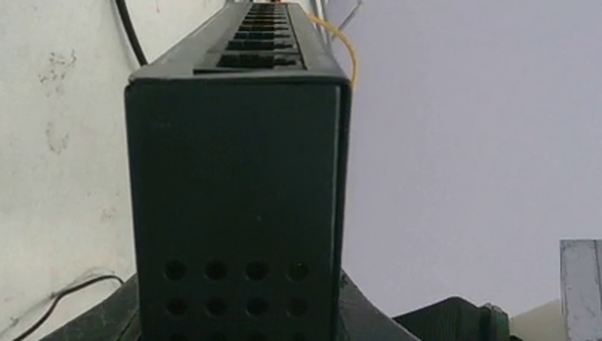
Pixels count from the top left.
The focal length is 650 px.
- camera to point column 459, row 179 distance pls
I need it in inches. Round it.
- 35 in
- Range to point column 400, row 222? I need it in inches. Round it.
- 36 in
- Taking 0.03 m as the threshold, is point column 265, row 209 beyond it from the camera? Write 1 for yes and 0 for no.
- 1
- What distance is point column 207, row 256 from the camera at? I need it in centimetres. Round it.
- 8 cm
